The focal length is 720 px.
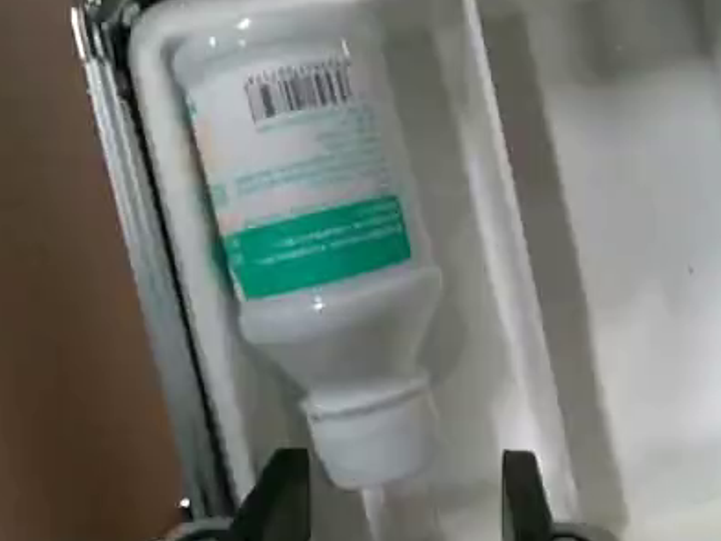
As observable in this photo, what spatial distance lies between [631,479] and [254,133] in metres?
0.130

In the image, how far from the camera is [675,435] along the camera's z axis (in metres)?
0.181

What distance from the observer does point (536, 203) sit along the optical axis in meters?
0.178

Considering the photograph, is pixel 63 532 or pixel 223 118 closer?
pixel 223 118

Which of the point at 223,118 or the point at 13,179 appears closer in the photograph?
the point at 223,118

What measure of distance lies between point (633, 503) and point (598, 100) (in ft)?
0.348

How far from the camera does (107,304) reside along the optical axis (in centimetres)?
27.2

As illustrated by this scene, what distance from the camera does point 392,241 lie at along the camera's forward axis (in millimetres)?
144

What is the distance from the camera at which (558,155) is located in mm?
177

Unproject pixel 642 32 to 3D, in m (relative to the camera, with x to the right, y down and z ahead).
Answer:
(0.071, -0.060, 0.172)

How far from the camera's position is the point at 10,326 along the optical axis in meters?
0.275

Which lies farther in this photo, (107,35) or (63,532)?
(63,532)

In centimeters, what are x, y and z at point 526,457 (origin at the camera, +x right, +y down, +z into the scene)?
(3.3, 3.7, 13.9)

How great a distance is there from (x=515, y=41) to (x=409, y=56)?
0.095ft

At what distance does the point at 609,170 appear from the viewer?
177 millimetres

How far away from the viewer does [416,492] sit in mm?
185
